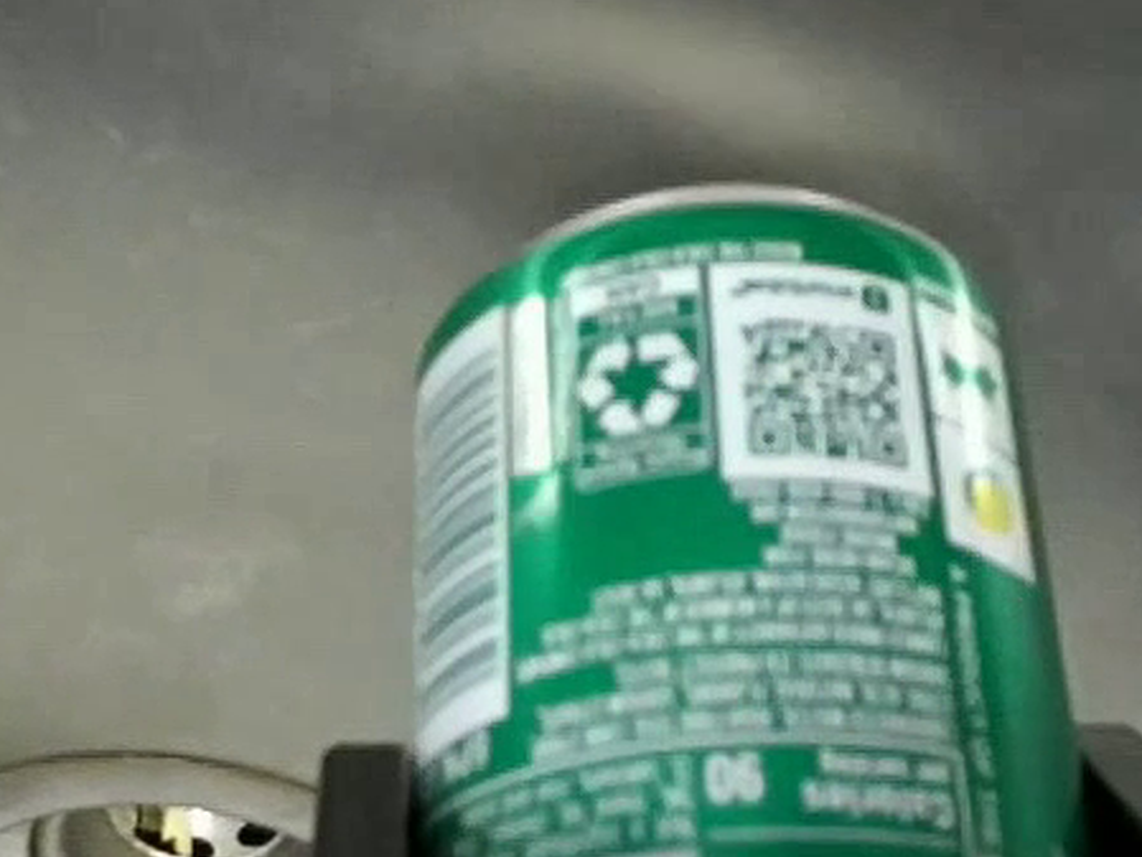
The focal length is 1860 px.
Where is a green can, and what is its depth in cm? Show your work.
Location: (749, 776)
Edges: (419, 772), (1065, 689)
Apparent size = sqrt((1065 - 419)^2 + (772 - 689)^2) = 651 px
Real size ≈ 5.2 cm
Distance = focal length * real size / apparent size = 1860 * 5.2 / 651 = 14.9 cm
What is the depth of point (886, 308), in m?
0.156
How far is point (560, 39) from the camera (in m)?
0.185
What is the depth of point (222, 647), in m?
0.235
